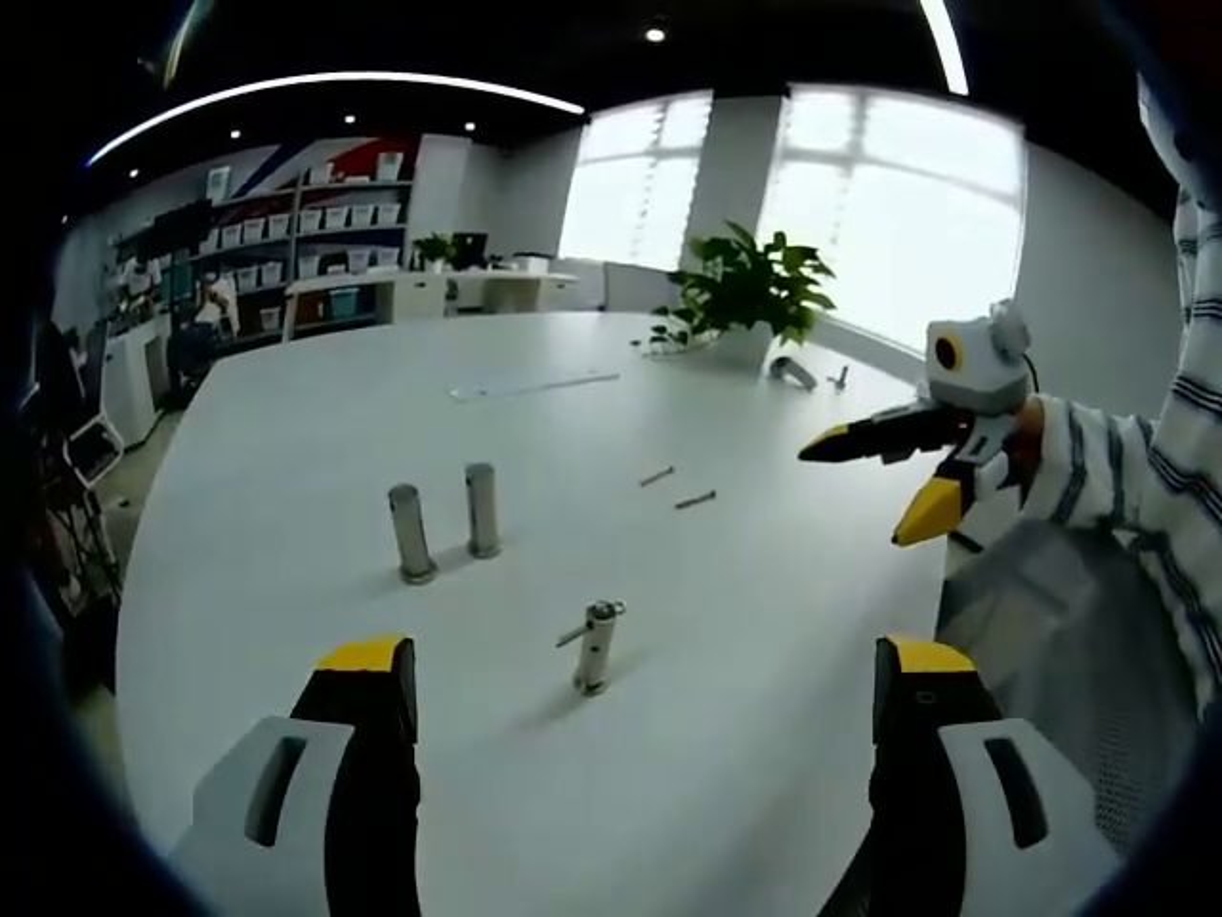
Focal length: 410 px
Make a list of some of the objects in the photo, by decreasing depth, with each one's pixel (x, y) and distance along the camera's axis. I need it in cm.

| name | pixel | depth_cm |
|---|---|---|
| white storage bin | [390, 256] | 360.3 |
| white storage bin | [358, 258] | 332.9 |
| white storage bin | [388, 167] | 294.8 |
| white storage bin | [335, 216] | 287.1 |
| green potted plant | [436, 251] | 255.9 |
| green potted plant | [743, 295] | 87.1 |
| metal cylinder | [484, 539] | 25.9 |
| white desk | [646, 629] | 23.7 |
| metal cylinder | [417, 566] | 22.5 |
| metal cylinder | [589, 677] | 18.4 |

